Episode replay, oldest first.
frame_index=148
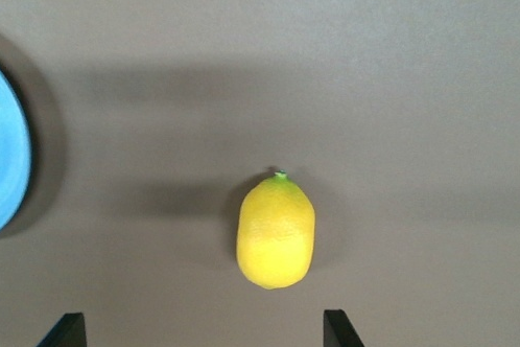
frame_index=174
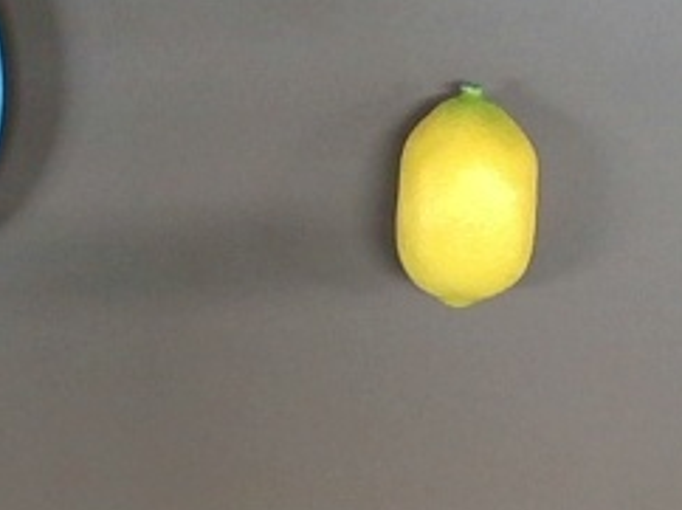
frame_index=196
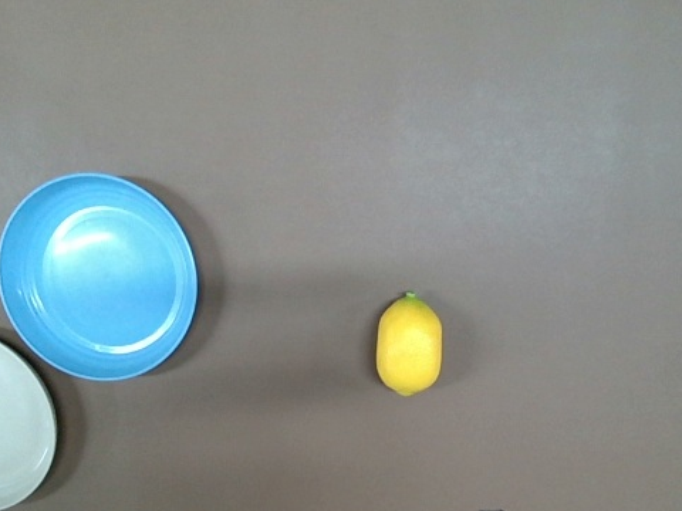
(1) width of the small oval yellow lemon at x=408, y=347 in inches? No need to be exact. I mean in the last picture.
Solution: roughly 2 in
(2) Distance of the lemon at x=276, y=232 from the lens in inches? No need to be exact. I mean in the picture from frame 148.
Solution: Somewhere near 11 in.
